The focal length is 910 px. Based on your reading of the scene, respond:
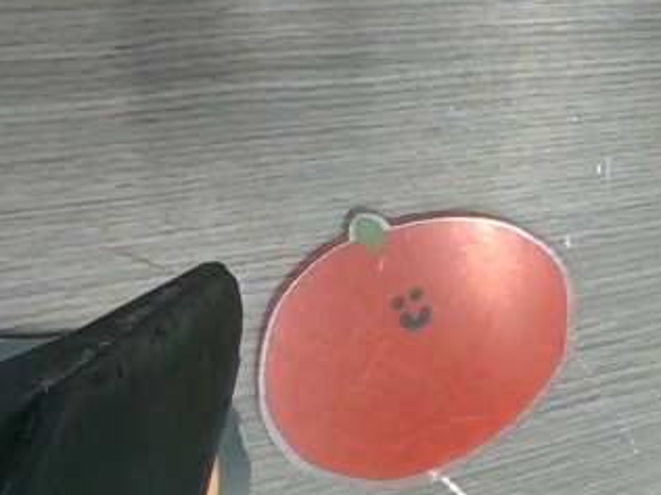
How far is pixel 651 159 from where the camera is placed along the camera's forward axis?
9.51 inches

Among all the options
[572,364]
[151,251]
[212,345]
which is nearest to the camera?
[212,345]

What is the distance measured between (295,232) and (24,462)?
13.5 cm

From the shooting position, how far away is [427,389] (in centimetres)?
25.2

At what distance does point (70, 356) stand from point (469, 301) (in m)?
0.149

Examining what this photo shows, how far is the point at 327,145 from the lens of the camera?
21.8 cm

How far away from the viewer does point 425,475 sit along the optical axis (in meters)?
0.264

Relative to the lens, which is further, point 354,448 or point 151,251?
point 354,448

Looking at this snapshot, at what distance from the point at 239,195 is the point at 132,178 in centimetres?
2.3

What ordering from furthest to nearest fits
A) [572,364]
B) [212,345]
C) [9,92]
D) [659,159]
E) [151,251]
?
1. [572,364]
2. [659,159]
3. [151,251]
4. [9,92]
5. [212,345]

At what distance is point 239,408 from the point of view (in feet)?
0.787

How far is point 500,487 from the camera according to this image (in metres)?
0.274

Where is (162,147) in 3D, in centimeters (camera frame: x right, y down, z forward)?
(-3.6, -2.2, 20.9)

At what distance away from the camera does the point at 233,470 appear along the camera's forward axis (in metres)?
0.246

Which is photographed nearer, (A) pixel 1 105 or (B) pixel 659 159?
(A) pixel 1 105

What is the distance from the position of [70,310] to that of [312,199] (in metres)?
0.059

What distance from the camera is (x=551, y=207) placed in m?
0.239

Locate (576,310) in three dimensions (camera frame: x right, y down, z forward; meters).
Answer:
(0.071, 0.018, 0.255)

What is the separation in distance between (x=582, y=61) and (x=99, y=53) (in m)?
0.115

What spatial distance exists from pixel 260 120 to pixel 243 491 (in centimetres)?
10.0

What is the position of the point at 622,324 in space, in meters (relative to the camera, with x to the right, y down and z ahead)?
(0.087, 0.024, 0.262)

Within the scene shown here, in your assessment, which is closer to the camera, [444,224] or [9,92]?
[9,92]

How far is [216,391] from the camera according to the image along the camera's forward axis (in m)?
0.146
